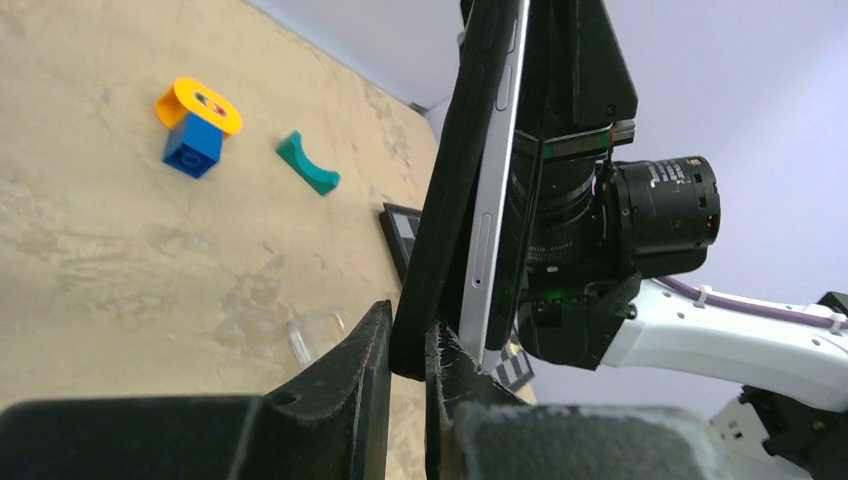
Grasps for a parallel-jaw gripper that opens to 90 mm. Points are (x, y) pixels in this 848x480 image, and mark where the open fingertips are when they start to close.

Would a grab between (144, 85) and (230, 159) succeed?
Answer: Yes

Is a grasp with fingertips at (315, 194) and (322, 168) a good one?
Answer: Yes

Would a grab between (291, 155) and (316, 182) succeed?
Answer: No

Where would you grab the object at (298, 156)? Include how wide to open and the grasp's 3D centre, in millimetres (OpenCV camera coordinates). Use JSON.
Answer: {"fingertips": [[278, 137], [329, 196]], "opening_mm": 89, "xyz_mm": [-148, -89, 505]}

